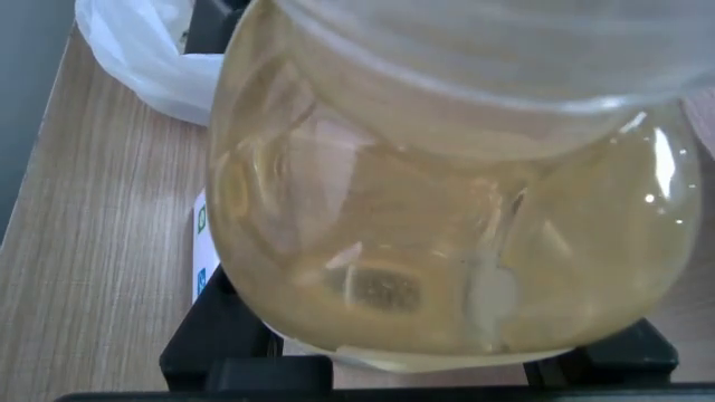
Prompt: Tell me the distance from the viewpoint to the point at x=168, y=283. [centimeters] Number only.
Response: 24.4

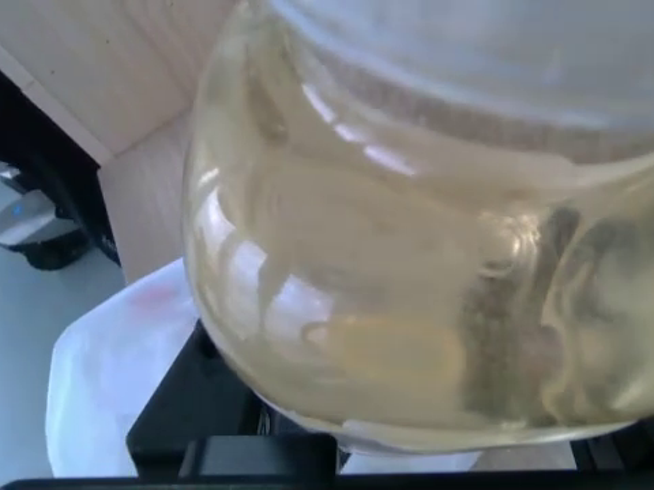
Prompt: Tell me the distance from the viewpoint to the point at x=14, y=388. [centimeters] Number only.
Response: 124.9

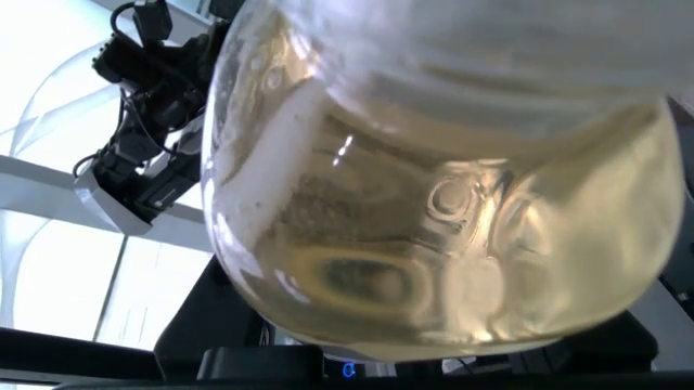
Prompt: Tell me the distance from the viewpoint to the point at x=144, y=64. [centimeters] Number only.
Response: 40.2

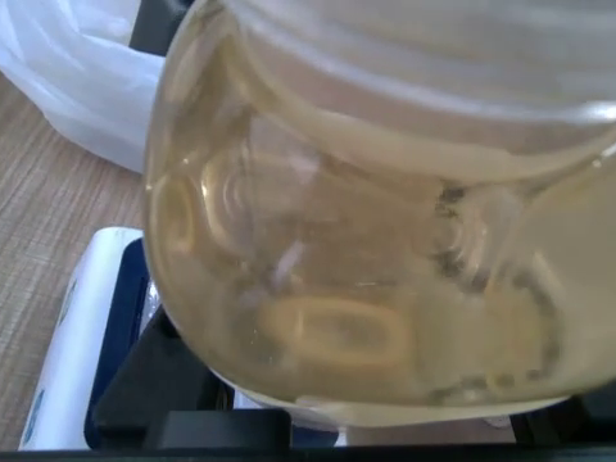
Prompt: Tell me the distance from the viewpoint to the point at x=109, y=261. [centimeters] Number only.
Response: 17.7

